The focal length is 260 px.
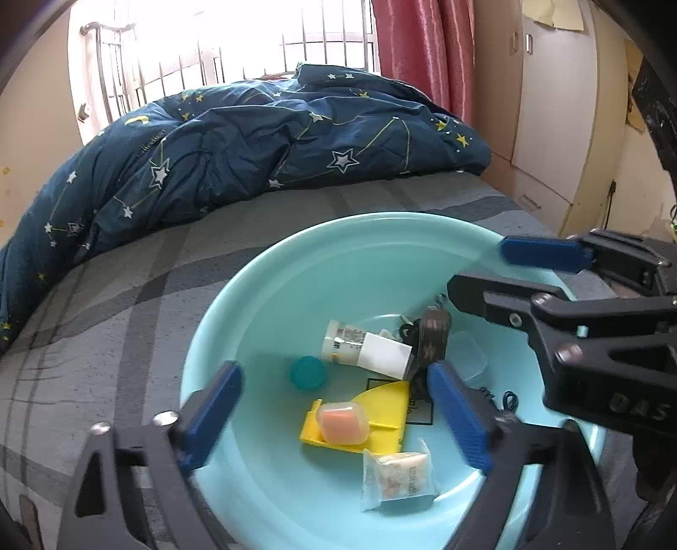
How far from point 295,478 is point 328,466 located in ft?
0.107

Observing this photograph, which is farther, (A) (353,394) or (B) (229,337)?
(A) (353,394)

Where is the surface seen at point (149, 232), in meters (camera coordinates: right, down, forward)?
(-0.383, -0.125, 0.430)

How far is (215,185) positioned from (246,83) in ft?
1.022

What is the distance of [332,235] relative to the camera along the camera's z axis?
219 mm

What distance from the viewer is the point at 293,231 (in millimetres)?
374

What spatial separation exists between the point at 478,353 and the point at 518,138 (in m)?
1.086

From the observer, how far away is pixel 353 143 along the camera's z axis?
39.9 cm

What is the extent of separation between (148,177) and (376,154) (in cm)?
41.5

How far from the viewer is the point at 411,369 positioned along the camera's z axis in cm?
19.1

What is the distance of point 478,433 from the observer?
62 mm

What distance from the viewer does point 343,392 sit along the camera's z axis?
0.682 feet

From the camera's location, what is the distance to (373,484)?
0.135m

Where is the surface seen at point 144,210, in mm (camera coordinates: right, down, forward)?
(-352, -153, 371)

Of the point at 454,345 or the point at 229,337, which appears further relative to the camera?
the point at 454,345

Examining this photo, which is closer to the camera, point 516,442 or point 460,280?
point 516,442

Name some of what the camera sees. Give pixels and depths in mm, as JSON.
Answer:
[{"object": "teal basin", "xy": [220, 334], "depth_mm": 157}]

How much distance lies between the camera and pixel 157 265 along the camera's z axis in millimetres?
353
